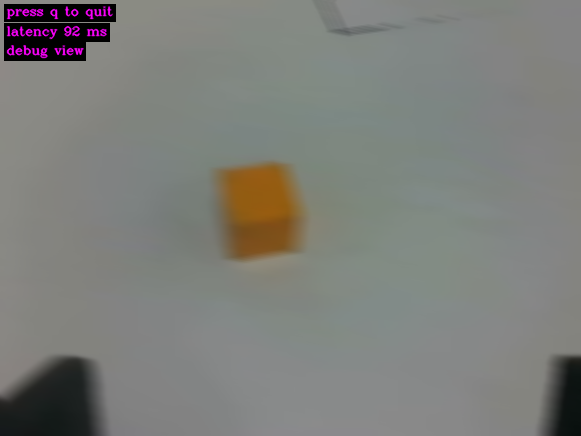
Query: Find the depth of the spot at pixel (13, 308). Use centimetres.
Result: 38.5
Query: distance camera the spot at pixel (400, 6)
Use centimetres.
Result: 55.2
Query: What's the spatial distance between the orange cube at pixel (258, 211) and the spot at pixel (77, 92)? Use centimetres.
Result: 18.0
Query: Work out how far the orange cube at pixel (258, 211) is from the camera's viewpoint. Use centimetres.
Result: 38.2
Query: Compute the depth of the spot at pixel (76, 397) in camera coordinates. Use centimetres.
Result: 11.2
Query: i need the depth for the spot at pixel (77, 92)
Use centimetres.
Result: 47.8
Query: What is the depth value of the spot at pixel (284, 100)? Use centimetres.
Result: 48.6
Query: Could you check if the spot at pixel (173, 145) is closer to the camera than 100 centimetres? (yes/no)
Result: yes
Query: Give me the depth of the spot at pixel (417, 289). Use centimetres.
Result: 40.5
